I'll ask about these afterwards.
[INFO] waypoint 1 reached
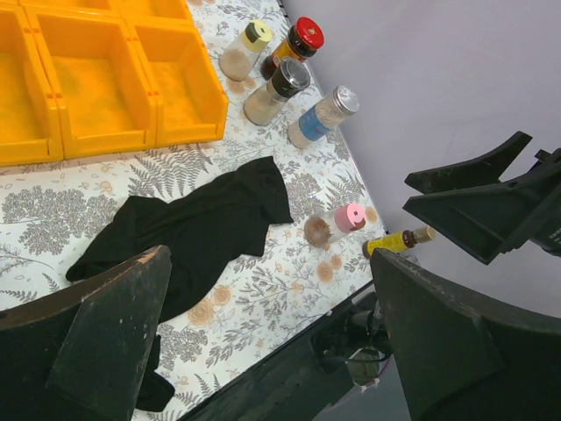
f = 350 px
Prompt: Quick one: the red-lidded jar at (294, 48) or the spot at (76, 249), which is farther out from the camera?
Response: The red-lidded jar at (294, 48).

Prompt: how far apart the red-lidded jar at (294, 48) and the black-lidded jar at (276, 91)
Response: 11.9 centimetres.

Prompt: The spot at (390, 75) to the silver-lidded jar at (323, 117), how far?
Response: 23.0 centimetres.

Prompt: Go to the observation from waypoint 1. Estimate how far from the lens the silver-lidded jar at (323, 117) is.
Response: 64.0 centimetres.

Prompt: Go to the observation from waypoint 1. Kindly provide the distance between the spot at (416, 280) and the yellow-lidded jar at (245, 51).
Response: 61.2 centimetres.

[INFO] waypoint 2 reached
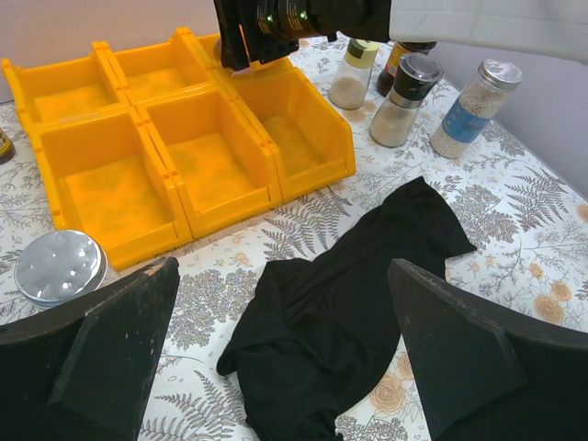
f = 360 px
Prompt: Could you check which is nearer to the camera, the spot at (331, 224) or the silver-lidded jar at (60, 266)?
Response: The silver-lidded jar at (60, 266).

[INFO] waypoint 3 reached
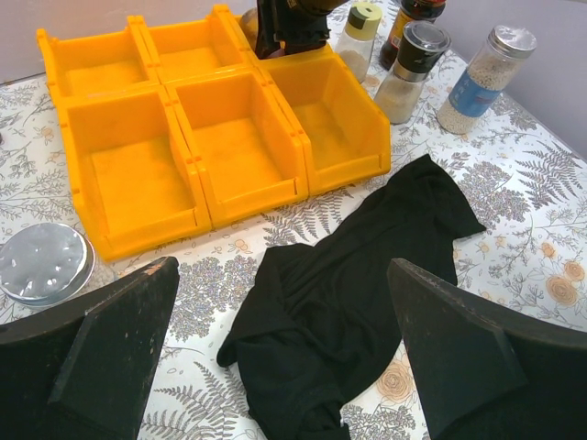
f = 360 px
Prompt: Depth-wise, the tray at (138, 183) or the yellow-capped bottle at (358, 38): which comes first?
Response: The tray.

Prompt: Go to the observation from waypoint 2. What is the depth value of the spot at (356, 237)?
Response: 45.1 centimetres.

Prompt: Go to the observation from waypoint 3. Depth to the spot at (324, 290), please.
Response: 38.7 centimetres.

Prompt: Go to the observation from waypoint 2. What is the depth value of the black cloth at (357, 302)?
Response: 41.7 centimetres.

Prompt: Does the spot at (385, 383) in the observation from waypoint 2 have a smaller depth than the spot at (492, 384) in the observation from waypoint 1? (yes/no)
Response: No.

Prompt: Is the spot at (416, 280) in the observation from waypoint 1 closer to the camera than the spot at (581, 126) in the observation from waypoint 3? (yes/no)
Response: Yes.

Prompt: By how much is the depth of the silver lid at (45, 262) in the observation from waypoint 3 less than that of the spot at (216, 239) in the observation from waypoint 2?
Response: 21.4 centimetres.

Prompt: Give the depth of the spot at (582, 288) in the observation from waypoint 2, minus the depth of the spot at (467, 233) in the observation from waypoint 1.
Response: 20.6 centimetres.

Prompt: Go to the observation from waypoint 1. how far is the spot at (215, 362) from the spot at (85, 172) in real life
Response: 32.0 centimetres.

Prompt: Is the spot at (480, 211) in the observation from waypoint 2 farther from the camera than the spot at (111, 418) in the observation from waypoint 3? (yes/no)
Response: Yes.

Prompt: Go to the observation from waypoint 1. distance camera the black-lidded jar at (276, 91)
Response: 60.3 centimetres.

